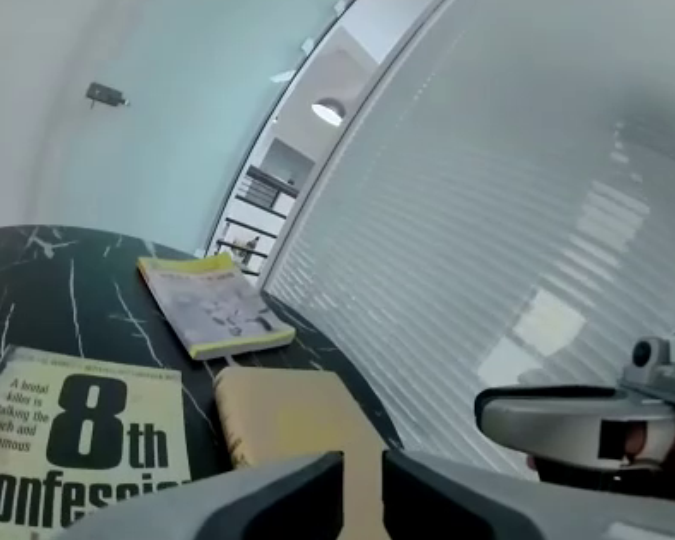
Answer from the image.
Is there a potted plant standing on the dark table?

No, there isn't.

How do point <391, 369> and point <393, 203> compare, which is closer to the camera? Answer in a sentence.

When point <391, 369> and point <393, 203> are compared by distance to the camera, the closer is point <391, 369>.

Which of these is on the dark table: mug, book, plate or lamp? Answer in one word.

Book

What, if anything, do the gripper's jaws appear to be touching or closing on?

Possibly the plain tan book

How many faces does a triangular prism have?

A triangular prism has five faces.

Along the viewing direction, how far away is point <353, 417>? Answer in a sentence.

The camera sees point <353, 417> at a depth of 261 millimetres.

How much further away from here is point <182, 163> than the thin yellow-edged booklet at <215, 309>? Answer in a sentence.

Behind the thin yellow-edged booklet at <215, 309>, at a greater camera distance, sits point <182, 163>, by 903 millimetres.

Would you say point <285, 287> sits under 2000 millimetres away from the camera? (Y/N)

Y.

